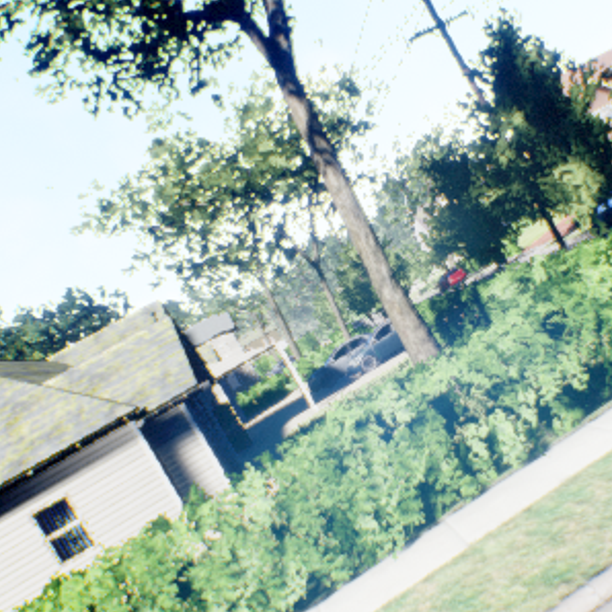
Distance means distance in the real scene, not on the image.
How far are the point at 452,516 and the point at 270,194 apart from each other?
34.3 meters

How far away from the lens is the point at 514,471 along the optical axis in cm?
806

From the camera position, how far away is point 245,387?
7356 cm

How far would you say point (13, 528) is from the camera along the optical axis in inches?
659

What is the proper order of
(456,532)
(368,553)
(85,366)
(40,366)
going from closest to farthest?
(456,532)
(368,553)
(85,366)
(40,366)

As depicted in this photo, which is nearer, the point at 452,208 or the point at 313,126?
the point at 313,126

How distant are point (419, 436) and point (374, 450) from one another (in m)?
0.60

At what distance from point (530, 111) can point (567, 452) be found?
12.0 metres

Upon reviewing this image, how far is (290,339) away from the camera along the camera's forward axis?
2119 inches

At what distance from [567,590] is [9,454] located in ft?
50.4

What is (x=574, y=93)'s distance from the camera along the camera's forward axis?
15.9 metres

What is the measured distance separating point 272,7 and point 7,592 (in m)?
14.9

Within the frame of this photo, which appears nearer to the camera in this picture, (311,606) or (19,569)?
(311,606)

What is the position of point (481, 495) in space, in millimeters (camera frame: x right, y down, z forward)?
(2219, 2370, 7932)

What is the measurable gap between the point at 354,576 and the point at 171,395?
1006 cm

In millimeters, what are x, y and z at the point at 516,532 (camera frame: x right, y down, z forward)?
(2168, 2316, 6432)

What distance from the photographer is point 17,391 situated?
19165 millimetres

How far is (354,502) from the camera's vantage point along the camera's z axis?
7.92 metres

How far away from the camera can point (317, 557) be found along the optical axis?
7734mm

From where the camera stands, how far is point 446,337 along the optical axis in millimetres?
22981

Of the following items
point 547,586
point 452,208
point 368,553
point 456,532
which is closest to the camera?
point 547,586

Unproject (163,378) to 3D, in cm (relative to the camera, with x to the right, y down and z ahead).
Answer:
(-356, 190, 1778)

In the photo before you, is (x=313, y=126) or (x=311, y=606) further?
(x=313, y=126)
